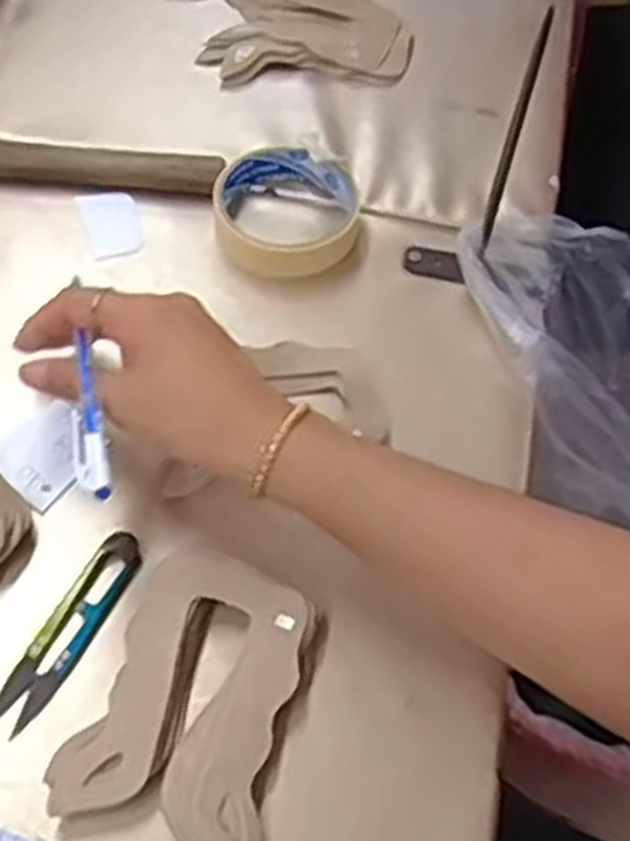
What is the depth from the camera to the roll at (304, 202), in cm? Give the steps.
Opposite edges: (212, 213), (360, 213)
Real size parallel to the image plane: about 8.9 cm
Apparent size = 360 - 212 = 148 px
Focal length: about 1040 px
Distance = focal length * real size / apparent size = 1040 * 8.9 / 148 = 62.5 cm
